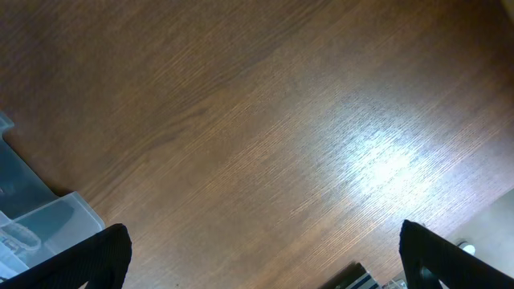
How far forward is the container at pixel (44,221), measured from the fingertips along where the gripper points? about 0.152m
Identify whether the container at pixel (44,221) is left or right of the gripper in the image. left
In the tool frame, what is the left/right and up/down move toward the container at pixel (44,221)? left 0.235m, down 0.127m
